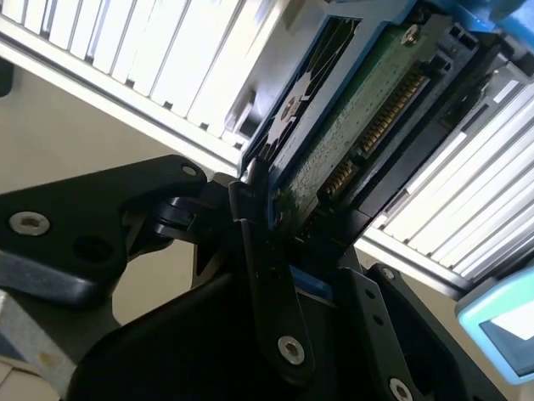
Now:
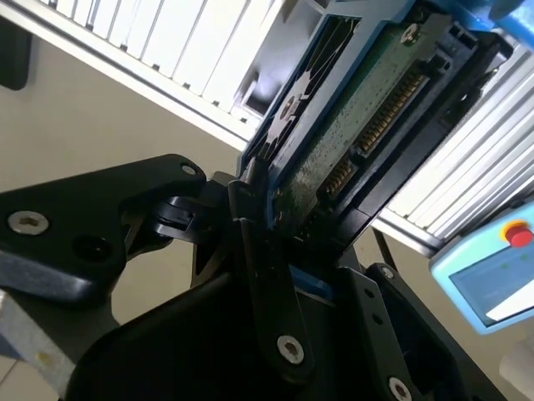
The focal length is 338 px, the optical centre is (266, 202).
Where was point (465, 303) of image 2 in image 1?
[496, 353]
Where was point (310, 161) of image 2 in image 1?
moved
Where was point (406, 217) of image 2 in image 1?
[429, 256]
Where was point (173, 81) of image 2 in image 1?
[151, 101]
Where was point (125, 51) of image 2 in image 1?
[91, 65]
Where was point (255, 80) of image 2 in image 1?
[251, 100]
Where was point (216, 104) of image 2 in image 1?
[205, 127]
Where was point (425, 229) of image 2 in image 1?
[451, 269]
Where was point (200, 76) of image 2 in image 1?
[184, 94]
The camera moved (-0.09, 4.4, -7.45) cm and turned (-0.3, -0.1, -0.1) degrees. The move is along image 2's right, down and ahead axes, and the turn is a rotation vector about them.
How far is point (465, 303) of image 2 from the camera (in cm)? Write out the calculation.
Same point in image 1: (496, 353)
Lens distortion: small
Without the rotation = (496, 353) rotated by (0.3, 0.1, 0.1) degrees = (496, 351)
Disparity in y = 351 - 303 = 48 px
Pixels from centre = 351 - 202 = 149 px
Depth = (focal length * move down - pixels from centre * move ahead) / disparity = (338 * 4.4 - 149 * (-7.45)) / 48 = (1487.2 - (-1110.05)) / 48 = 2597.25 / 48 = 54.1 cm
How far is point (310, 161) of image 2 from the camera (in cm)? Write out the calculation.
Same point in image 1: it moved, so can't triangulate
Depth by eye: about 11.8 cm
